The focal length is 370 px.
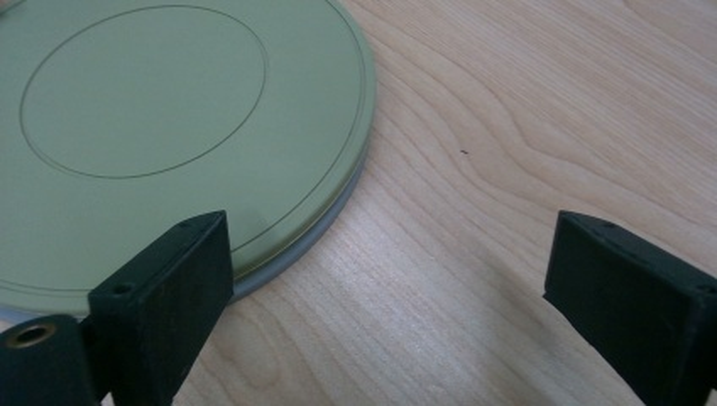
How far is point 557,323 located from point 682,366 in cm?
5.3

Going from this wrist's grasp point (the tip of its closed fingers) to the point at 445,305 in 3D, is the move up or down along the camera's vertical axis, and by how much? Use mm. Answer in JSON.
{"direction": "down", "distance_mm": 24}

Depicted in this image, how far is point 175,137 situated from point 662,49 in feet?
0.682

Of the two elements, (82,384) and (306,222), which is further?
(306,222)

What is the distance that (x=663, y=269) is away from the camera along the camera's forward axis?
61 millimetres

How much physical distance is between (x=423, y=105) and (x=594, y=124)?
0.221ft

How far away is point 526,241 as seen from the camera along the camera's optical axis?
0.395ft

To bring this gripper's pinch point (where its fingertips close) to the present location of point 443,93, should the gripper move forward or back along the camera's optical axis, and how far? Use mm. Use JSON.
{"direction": "forward", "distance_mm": 38}

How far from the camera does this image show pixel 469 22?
0.171 meters

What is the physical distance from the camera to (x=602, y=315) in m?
0.072

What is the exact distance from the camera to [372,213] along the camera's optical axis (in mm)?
125

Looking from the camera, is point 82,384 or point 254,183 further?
point 254,183

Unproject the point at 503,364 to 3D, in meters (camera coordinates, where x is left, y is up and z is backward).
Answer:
(-0.041, -0.046, -0.103)

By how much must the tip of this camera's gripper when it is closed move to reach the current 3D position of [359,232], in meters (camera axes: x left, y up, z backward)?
(0.008, -0.003, -0.009)

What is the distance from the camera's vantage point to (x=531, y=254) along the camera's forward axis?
0.389 feet

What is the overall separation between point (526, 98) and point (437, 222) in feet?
0.228

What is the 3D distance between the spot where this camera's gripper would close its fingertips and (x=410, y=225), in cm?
1.3

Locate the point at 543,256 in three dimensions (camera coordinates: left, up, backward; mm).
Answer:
(-60, -17, -118)

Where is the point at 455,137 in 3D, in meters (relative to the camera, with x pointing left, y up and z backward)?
(-0.037, 0.025, -0.140)

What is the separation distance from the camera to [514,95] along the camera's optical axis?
150 mm

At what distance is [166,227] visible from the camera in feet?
0.338

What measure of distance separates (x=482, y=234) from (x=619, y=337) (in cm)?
5.6

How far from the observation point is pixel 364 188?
12.9 cm

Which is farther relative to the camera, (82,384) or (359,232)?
(359,232)

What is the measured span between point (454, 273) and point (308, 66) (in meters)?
0.092

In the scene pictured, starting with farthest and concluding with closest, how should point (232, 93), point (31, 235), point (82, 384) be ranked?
point (232, 93)
point (31, 235)
point (82, 384)

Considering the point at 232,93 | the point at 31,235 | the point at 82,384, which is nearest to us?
the point at 82,384
